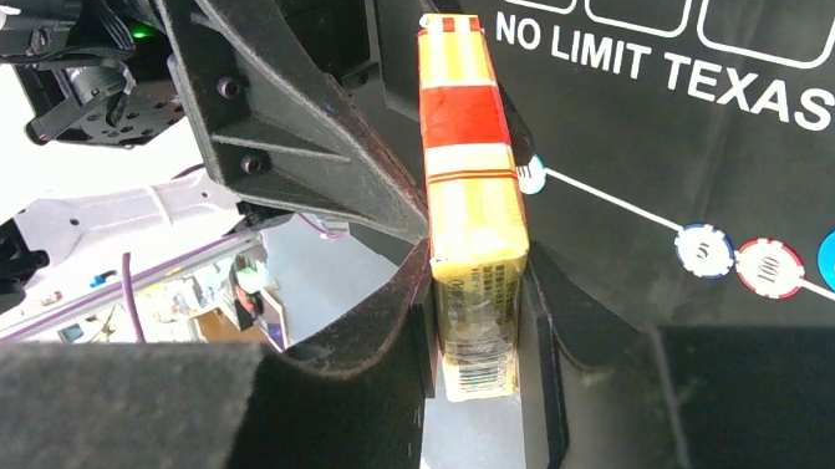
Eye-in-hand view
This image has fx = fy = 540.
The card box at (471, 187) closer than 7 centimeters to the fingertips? Yes.
